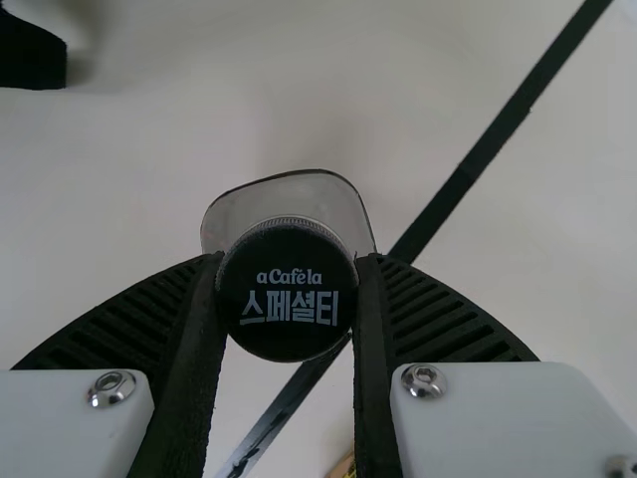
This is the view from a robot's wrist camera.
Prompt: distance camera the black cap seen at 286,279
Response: 0.103 metres

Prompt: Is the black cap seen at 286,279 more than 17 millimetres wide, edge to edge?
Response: yes

